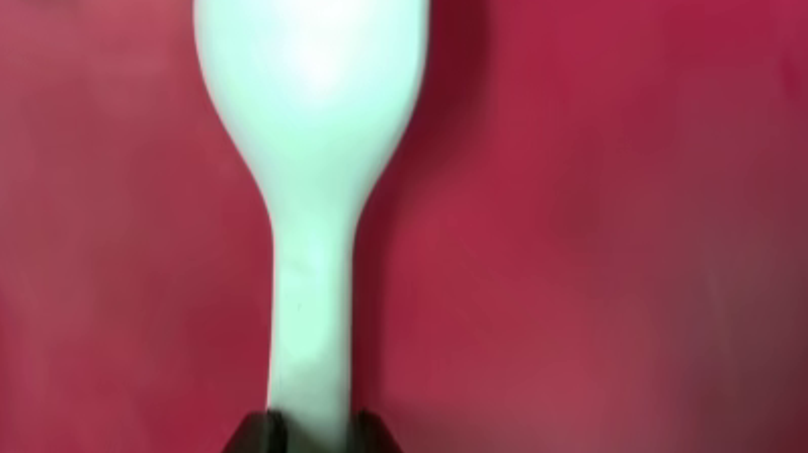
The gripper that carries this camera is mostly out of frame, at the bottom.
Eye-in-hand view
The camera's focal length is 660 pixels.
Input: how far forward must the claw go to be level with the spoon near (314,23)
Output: 1.0 cm
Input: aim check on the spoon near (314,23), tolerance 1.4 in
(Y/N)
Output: N
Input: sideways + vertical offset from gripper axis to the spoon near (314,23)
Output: right 0.1 cm, up 5.8 cm
